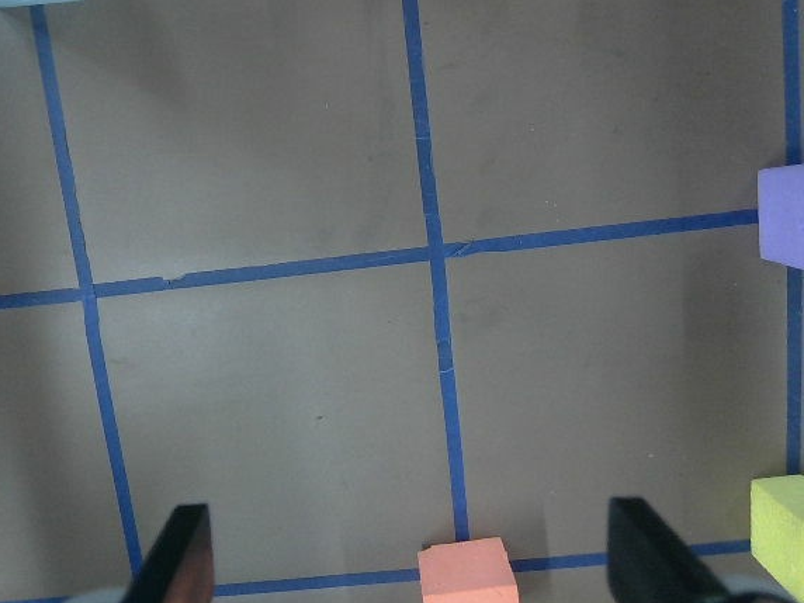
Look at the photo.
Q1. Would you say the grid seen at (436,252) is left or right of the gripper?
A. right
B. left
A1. A. right

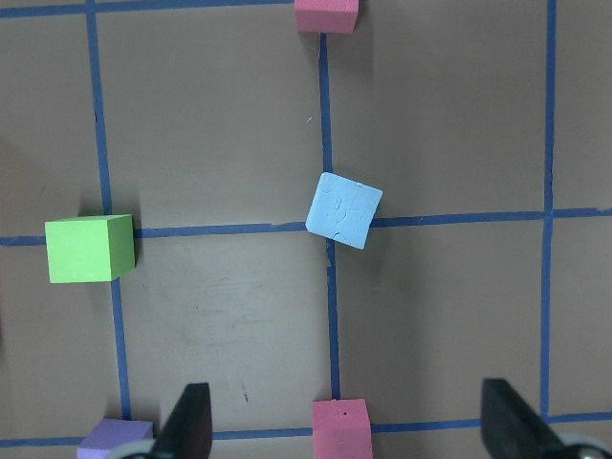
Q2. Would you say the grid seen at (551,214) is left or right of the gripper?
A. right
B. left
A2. A. right

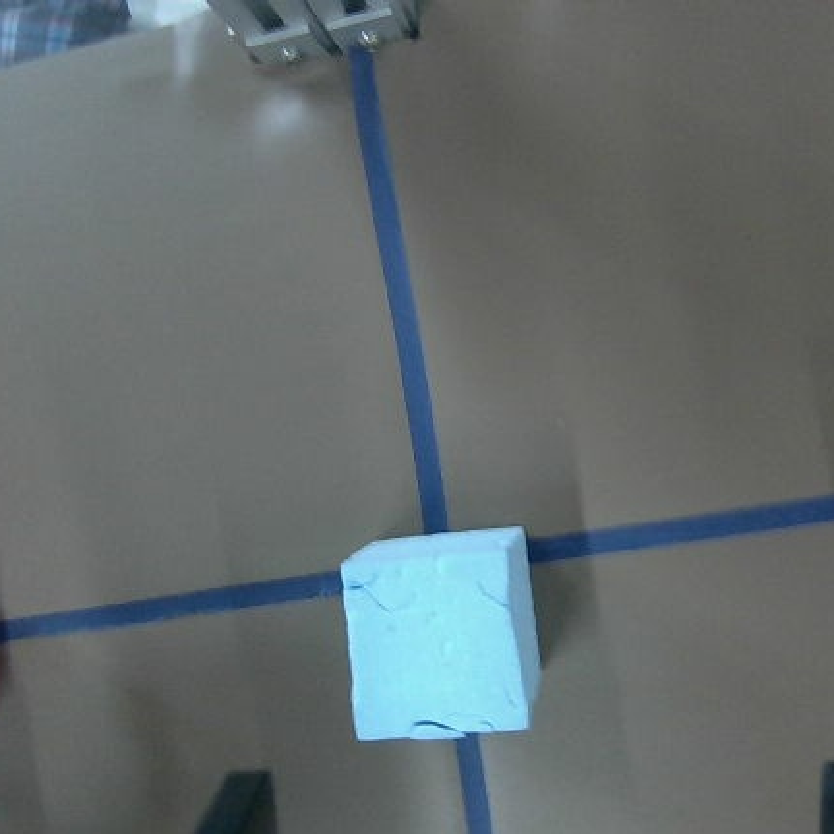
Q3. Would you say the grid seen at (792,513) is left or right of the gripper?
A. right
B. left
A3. A. right

